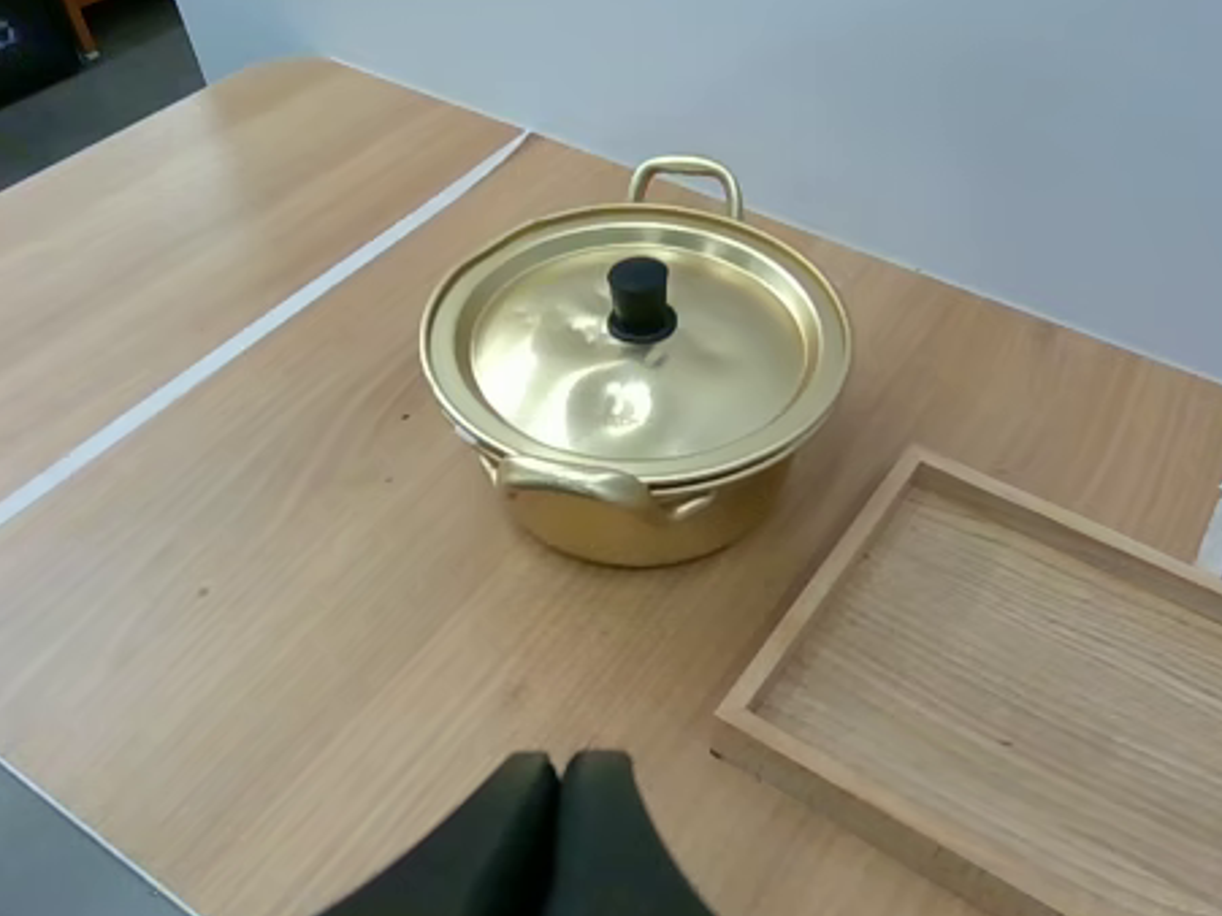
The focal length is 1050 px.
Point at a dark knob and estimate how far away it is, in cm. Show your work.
Pixel: (643, 318)
Endpoints: (642, 258), (642, 342)
Size in pixels = 342 - 258 = 84 px
Real size: about 3.2 cm
Distance = focal length * real size / size in pixels = 1050 * 3.2 / 84 = 40.0 cm
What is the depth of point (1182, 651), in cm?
39.8
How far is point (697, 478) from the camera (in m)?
0.366
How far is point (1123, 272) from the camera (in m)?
0.507
